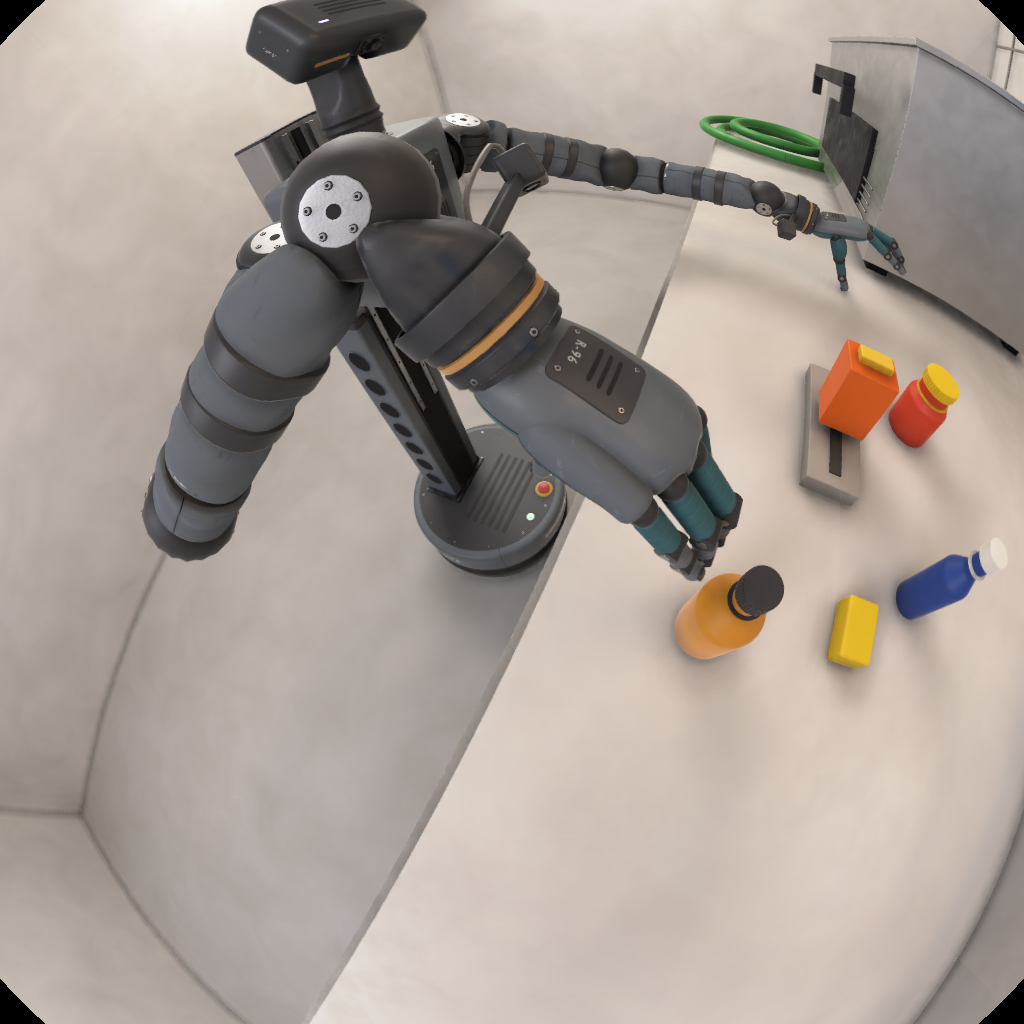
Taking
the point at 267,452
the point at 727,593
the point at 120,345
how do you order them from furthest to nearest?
the point at 120,345, the point at 727,593, the point at 267,452

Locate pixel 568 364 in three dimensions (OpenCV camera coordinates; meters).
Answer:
(0.022, -0.058, 0.156)

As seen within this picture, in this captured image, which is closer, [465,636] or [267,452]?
[267,452]

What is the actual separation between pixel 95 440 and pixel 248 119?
162.3 cm

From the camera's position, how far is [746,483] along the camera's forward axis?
0.384 m

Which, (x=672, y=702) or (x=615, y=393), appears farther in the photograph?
(x=672, y=702)

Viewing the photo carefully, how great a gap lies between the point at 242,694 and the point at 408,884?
4.516ft

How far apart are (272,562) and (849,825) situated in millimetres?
1772

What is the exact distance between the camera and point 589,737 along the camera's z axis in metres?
0.313

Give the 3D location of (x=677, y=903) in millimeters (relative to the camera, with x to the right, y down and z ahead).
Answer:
(143, 339, 227)

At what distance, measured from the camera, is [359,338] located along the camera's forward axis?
0.635m

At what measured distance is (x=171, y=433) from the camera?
0.169 metres

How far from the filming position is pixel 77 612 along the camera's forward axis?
1.146 metres

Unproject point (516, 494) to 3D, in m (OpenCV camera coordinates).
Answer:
(0.012, -0.048, 1.145)

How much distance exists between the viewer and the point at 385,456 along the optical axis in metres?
1.570

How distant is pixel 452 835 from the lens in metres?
0.290

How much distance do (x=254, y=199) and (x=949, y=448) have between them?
2531 millimetres

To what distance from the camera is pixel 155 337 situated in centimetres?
123.4

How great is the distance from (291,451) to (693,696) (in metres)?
1.849

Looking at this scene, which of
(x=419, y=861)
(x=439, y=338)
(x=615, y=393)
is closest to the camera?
(x=439, y=338)

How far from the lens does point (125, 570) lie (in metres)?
1.394

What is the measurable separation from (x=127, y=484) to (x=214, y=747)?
1209 millimetres

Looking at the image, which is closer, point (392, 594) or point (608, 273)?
point (392, 594)
